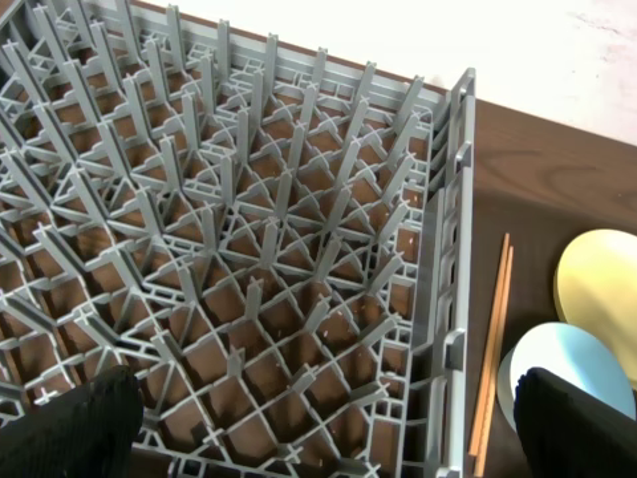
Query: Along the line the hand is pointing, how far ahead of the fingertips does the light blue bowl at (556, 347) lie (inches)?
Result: Approx. 10 inches.
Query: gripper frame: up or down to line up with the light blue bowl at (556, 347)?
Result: It's down.
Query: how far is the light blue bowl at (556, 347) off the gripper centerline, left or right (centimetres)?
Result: Roughly 22 centimetres to the right.
